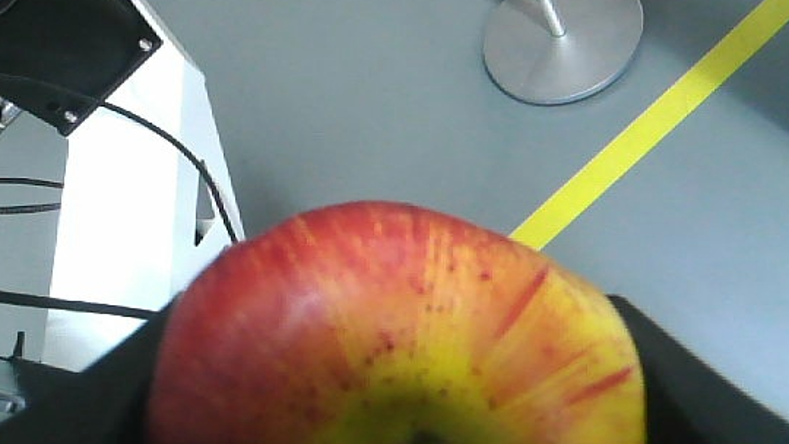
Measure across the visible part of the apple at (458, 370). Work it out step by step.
Actual size ~ 6.1 cm
Edge pixels: (155, 370), (640, 370)
Size in the image = 640 - 155 = 485 px
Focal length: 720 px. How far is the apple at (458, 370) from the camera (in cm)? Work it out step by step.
Distance from the camera = focal length * actual size / size in the image = 720 * 6.1 / 485 = 9.1 cm
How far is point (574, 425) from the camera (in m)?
0.086
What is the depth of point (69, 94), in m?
0.524
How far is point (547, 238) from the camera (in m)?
1.131
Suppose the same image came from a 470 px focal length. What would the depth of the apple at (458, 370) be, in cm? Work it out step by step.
Distance from the camera = focal length * actual size / size in the image = 470 * 6.1 / 485 = 5.9 cm
